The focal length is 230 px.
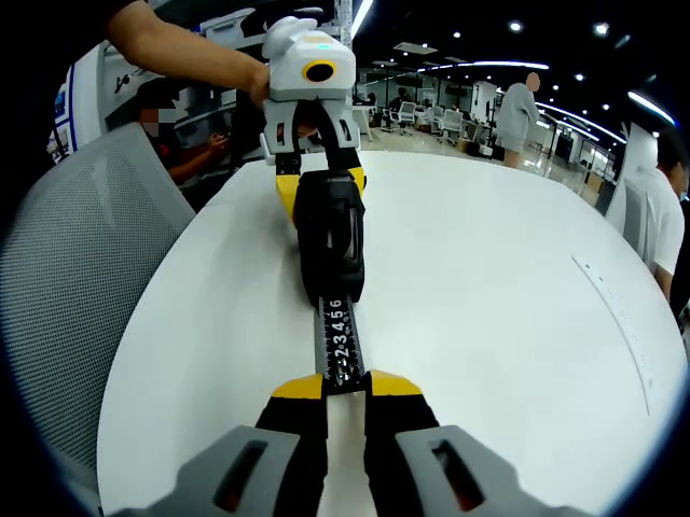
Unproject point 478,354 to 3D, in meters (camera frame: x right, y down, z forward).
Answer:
(0.096, 0.066, 0.142)

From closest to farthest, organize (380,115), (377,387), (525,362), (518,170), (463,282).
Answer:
(377,387)
(525,362)
(463,282)
(518,170)
(380,115)

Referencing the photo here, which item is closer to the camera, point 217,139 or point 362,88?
point 217,139

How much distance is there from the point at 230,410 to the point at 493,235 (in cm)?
33.4

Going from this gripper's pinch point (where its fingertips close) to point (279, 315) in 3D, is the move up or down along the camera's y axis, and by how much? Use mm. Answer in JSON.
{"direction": "up", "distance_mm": 23}

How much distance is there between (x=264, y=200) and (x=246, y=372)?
10.36 inches

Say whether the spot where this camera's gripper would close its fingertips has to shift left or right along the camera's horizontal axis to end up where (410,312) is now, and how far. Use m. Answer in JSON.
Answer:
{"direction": "right", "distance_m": 0.044}

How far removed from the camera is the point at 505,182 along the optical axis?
0.437m

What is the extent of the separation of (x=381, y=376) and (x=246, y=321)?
0.389 ft

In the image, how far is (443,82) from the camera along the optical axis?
153.67 inches

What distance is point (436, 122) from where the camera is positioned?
397.2cm

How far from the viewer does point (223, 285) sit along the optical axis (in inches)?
7.59

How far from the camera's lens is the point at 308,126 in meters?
0.204

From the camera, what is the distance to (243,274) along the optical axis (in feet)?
0.672

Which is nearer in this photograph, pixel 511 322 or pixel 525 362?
pixel 525 362

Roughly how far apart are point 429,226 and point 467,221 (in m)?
0.067

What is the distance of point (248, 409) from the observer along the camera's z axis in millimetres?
114

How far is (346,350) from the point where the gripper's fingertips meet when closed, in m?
0.013

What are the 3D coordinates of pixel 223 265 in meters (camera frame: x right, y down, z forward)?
(-0.132, -0.001, 0.214)

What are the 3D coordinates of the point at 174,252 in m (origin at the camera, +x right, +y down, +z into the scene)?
(-0.227, -0.018, 0.233)

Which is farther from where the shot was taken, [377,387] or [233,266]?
[233,266]

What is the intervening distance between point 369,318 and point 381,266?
2.38 inches

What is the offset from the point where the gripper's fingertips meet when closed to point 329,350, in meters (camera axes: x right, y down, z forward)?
(-0.016, -0.011, 0.004)

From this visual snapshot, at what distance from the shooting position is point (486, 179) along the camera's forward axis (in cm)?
43.3

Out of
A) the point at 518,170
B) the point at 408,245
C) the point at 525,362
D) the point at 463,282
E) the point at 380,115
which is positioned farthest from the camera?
the point at 380,115

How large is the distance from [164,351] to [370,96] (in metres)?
6.012

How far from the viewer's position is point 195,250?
0.767ft
